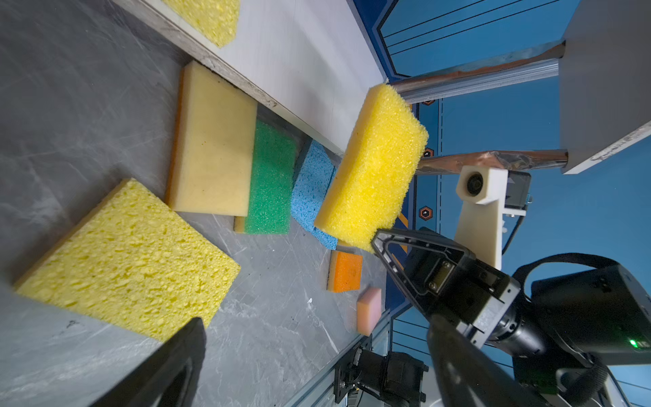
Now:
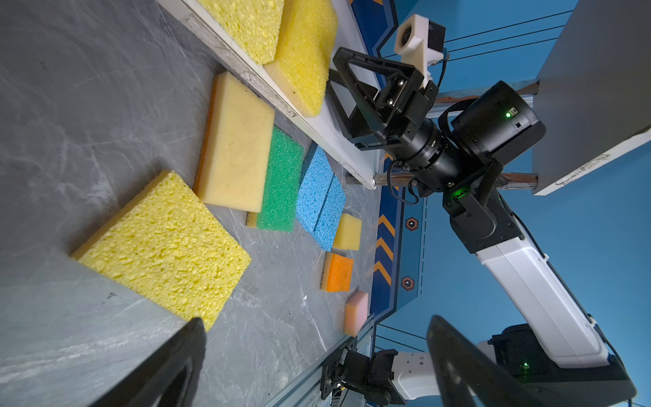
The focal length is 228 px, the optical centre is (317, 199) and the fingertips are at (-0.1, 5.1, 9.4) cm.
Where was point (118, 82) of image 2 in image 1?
[57, 82]
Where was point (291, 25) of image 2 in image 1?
out of view
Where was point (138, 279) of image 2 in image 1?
[99, 304]
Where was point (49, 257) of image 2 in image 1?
out of view
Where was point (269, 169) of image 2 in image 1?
[254, 168]
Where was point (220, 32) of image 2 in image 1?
[162, 8]
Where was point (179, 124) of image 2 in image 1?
[142, 125]
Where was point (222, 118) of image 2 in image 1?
[191, 114]
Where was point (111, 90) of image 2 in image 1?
[48, 91]
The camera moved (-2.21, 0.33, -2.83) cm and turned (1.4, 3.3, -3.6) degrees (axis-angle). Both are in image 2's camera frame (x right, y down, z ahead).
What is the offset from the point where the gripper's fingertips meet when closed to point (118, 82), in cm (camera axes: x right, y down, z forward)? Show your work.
Match in image 1: (57, 82)
Lens distortion: small
Without the rotation = (57, 82) rotated by (-1.4, -3.3, 3.6) degrees = (37, 64)
Shift in x = 37 - 118 = -81 px
Pixels from centre = 37 - 317 = -280 px
Depth = (focal length · move right - pixels from centre · move ahead) / shift = (228 · (-2.21) - (-280) · (-2.83)) / (-81) = (-503.88 - 792.4) / (-81) = -1296.28 / (-81) = 16.0 cm
Right of the camera ≈ -13.9 cm
Down from the camera ≈ -7.7 cm
Offset = (right, down, depth) - fingertips = (-13.9, -7.7, 16.0) - (-0.1, 5.1, 9.4) = (-13.8, -12.8, 6.6) cm
Would closing now pinch that exact spot? no
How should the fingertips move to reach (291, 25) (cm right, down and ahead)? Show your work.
Match in image 1: out of view, so can't triangulate
Depth ≈ 18.6 cm
Right of the camera ≈ -2.1 cm
Down from the camera ≈ -13.2 cm
Offset = (right, down, depth) - fingertips = (-2.1, -13.2, 18.6) - (-0.1, 5.1, 9.4) = (-2.0, -18.3, 9.2) cm
Would closing now pinch that exact spot? no
